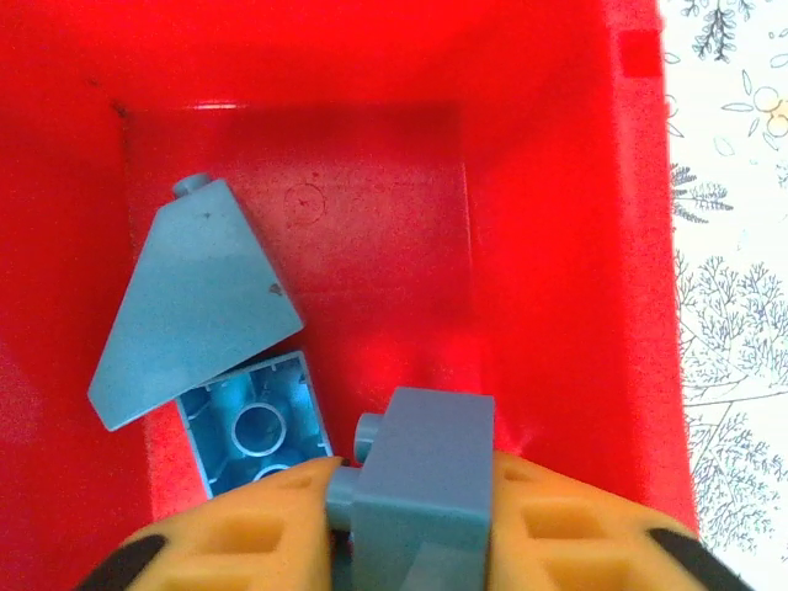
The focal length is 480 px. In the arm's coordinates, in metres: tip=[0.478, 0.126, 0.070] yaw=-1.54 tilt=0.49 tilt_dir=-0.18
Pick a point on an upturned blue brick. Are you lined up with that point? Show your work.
Upturned blue brick: at (253, 431)
Going straight down, the gripper lands at: (403, 478)
Offset right in the picture: about -0.034 m
Offset up in the picture: about 0.004 m
Picture right, in the arm's axes = (cos(yaw), sin(yaw)) = (cos(-1.54), sin(-1.54)) = (0.031, -1.000)
Picture up, in the arm's axes = (-sin(yaw), cos(yaw)) = (1.000, 0.031)
Move = offset right * picture right + offset up * picture up = -0.034 * (0.031, -1.000) + 0.004 * (1.000, 0.031) = (0.003, 0.034) m
New position = tip + move = (0.478, 0.126) + (0.003, 0.034) = (0.481, 0.160) m
Length of the move = sqrt(0.003^2 + 0.034^2) = 0.034 m
Lined up (within 0.02 m)? 0.034 >= 0.02, so no
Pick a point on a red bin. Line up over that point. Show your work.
Red bin: at (560, 246)
Going straight down, the gripper lands at: (403, 478)
Offset right in the picture: about 0.033 m
Offset up in the picture: about 0.045 m
Picture right, in the arm's axes = (cos(yaw), sin(yaw)) = (cos(-1.54), sin(-1.54)) = (0.031, -1.000)
Picture up, in the arm's axes = (-sin(yaw), cos(yaw)) = (1.000, 0.031)
Move = offset right * picture right + offset up * picture up = 0.033 * (0.031, -1.000) + 0.045 * (1.000, 0.031) = (0.046, -0.032) m
New position = tip + move = (0.478, 0.126) + (0.046, -0.032) = (0.524, 0.094) m
Length of the move = sqrt(0.046^2 + (-0.032)^2) = 0.056 m
Lined up already (within 0.02 m)? 0.056 >= 0.02, so no
